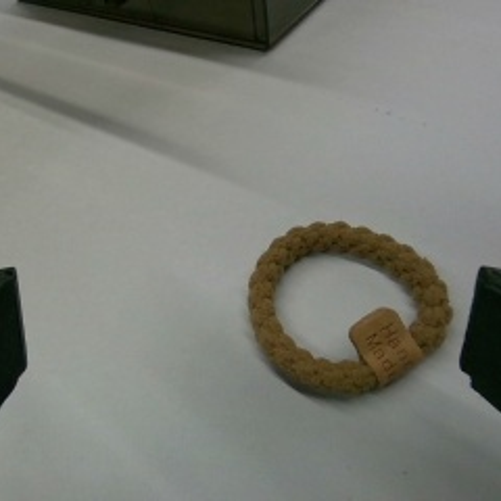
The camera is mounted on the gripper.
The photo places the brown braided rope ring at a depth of 131 millimetres.
